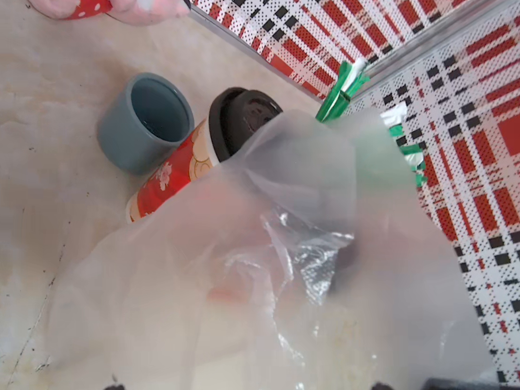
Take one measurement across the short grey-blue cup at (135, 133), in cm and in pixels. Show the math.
Actual size ≈ 9.9 cm
Endpoints: (111, 161), (176, 88)
Size in pixels = √((176 − 111)² + (161 − 88)²) = 98 px
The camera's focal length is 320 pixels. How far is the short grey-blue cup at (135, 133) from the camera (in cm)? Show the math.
Distance from the camera = focal length × actual size ÷ size in pixels = 320 × 9.9 ÷ 98 = 32.3 cm
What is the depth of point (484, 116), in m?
0.626
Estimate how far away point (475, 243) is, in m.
0.617
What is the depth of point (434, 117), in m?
0.690
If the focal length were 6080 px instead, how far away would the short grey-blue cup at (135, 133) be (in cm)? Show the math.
Distance from the camera = focal length × actual size ÷ size in pixels = 6080 × 9.9 ÷ 98 = 614.2 cm
